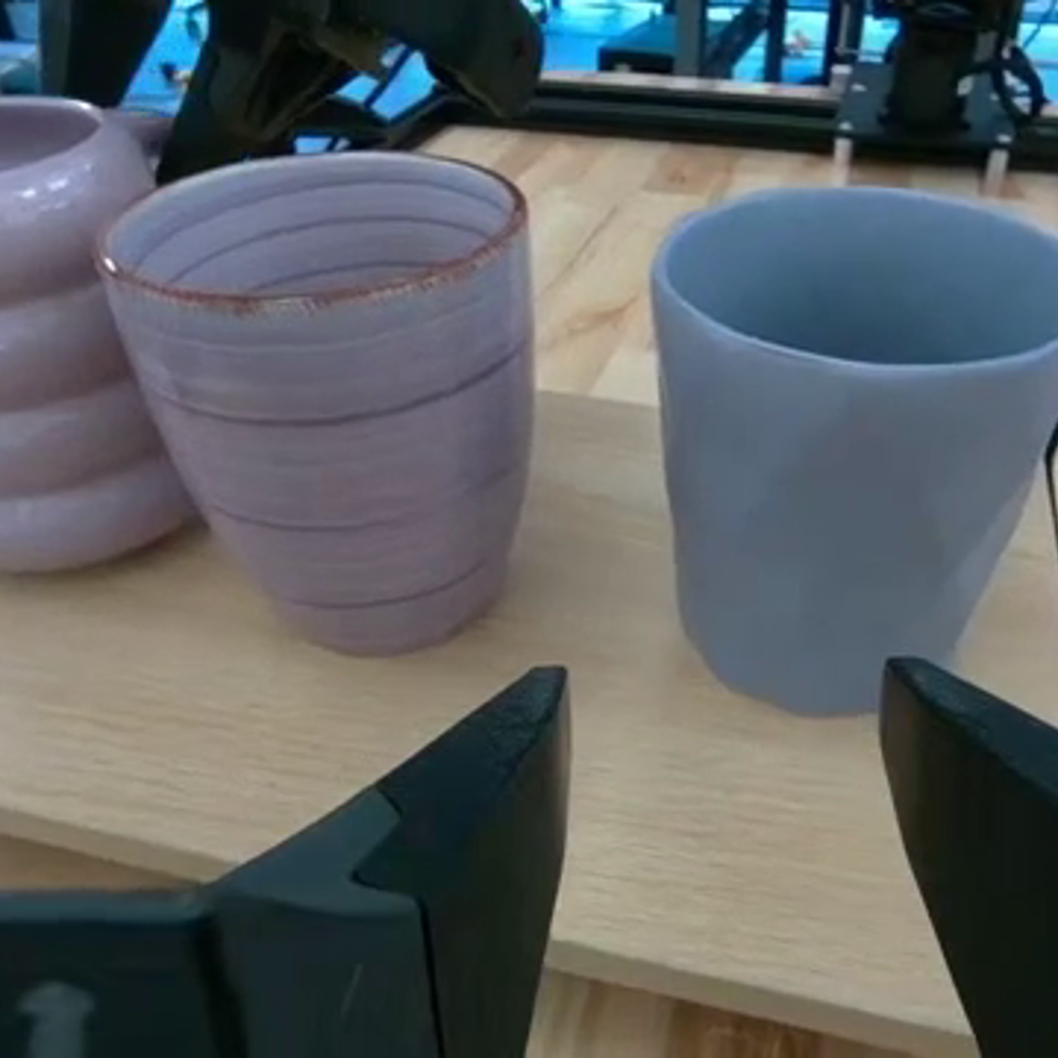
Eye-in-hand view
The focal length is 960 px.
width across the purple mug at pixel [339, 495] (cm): 8
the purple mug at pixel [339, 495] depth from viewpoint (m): 0.20
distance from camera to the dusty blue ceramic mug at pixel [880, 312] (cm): 23
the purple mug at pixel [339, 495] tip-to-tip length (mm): 122
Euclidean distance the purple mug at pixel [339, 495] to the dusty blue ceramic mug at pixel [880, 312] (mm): 135
